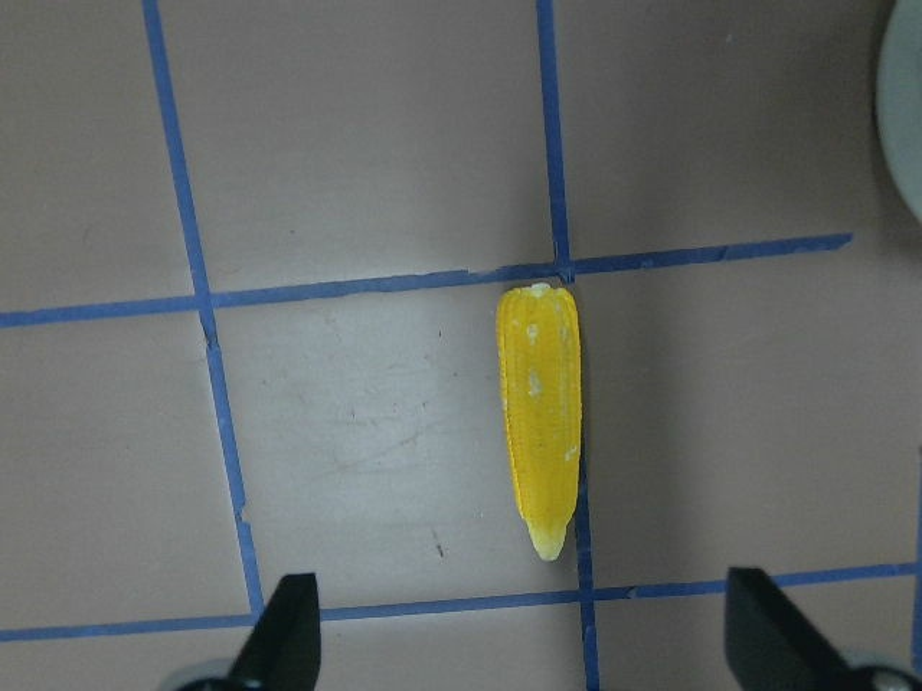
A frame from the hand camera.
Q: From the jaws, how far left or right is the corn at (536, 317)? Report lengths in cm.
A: About 2.9 cm right.
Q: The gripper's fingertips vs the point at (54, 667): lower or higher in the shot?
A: The gripper's fingertips are higher in the shot.
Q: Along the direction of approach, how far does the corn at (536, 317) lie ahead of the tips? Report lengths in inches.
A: 9.2 in or so.
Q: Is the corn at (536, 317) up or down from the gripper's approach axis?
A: Shift up.
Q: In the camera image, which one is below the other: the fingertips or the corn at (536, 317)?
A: In the camera image, the fingertips are below the corn at (536, 317).
